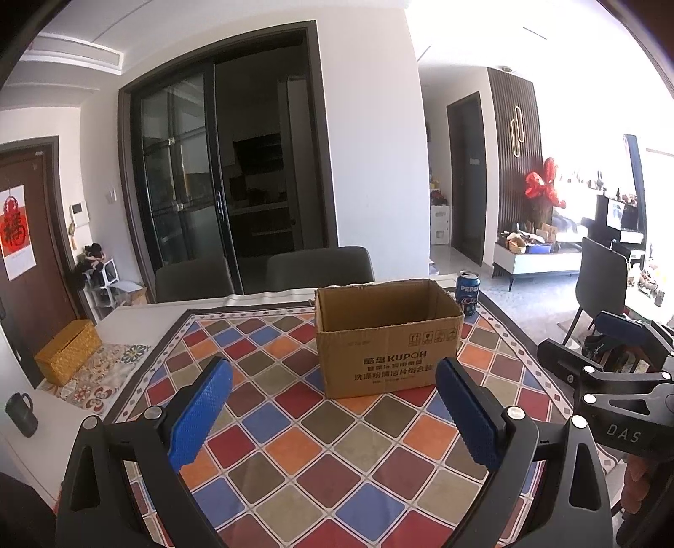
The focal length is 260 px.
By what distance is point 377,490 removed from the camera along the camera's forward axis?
0.860 ft

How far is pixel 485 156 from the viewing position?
85.58 inches

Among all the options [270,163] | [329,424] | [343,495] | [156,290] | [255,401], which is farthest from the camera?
[270,163]

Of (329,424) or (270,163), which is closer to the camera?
(329,424)

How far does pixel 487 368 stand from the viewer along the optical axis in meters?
0.436

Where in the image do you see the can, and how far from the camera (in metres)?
[467,294], 0.581 metres

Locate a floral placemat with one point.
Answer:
(105, 371)

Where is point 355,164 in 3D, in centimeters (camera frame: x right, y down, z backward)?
(12.4, -70.9, -137.7)

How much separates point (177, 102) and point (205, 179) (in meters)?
0.673

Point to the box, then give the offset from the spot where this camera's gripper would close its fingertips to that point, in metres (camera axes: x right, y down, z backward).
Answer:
(387,337), offset (0.078, 0.038, -0.236)

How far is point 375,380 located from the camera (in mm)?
406

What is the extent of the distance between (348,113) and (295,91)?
0.448m

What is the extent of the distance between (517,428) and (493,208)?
2.894 metres

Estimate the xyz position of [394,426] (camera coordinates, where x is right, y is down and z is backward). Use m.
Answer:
(0.095, 0.220, -0.358)

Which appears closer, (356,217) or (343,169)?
(343,169)

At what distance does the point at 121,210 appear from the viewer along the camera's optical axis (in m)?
1.418

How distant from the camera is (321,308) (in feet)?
1.649

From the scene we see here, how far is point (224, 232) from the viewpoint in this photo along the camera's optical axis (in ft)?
5.312

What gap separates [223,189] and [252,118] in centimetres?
222.3

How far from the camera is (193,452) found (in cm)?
6.8
